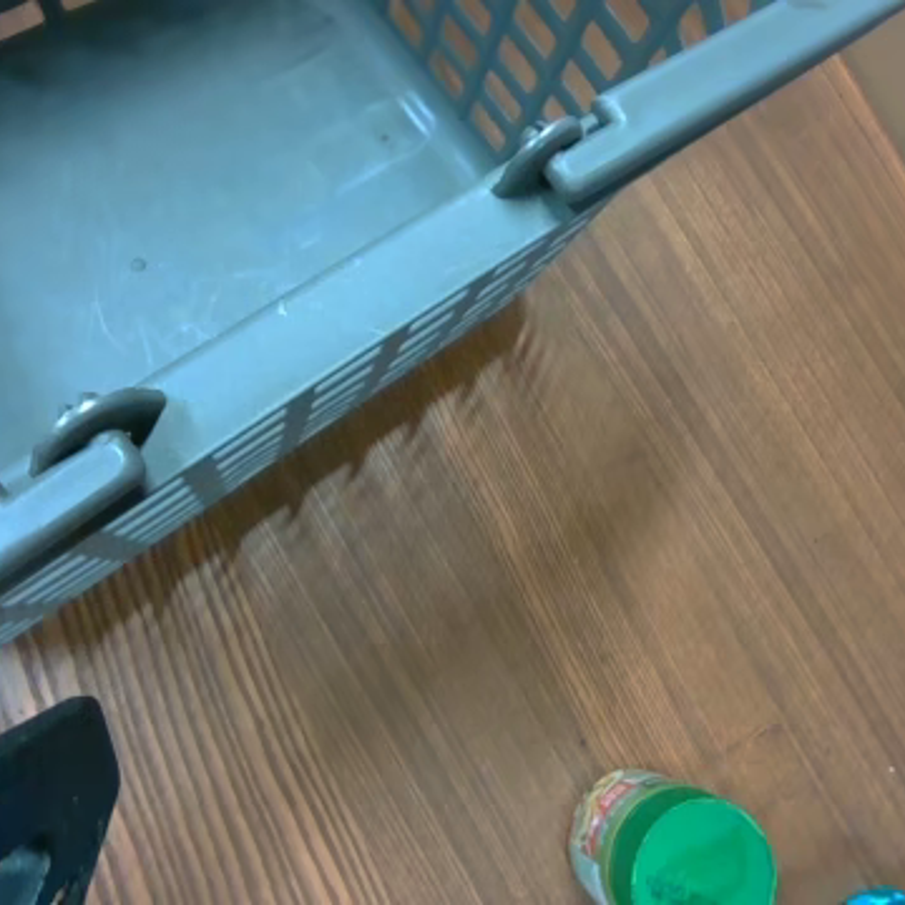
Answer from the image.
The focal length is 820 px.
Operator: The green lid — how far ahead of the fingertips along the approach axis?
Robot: 6.1 in
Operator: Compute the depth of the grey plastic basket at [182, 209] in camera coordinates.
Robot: 15.4 in
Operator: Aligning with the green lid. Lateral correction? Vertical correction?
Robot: 2.9 in to the right; 9.0 in down
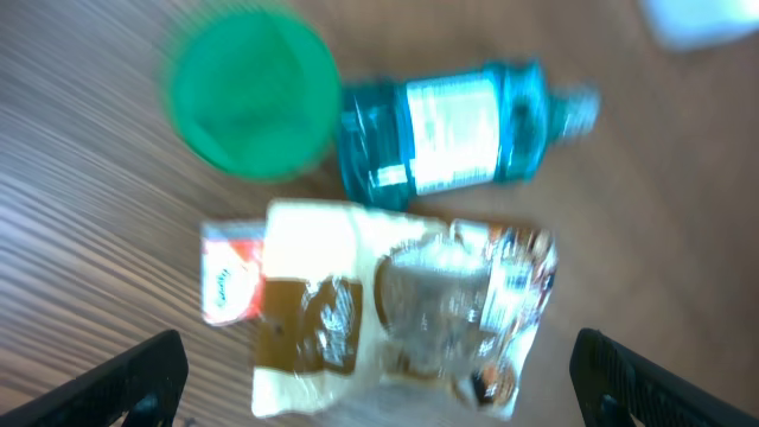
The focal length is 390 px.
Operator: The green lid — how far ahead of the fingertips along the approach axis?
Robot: 3.2 in
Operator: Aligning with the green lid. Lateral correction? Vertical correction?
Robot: 1.9 in to the left; 1.9 in up
